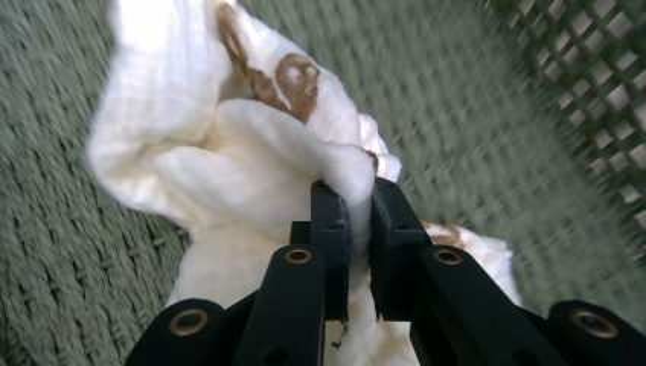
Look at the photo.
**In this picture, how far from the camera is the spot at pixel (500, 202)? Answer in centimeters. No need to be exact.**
16

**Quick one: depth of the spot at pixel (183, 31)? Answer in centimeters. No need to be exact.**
12

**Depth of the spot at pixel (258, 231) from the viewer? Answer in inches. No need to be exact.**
5

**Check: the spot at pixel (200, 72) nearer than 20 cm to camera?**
yes

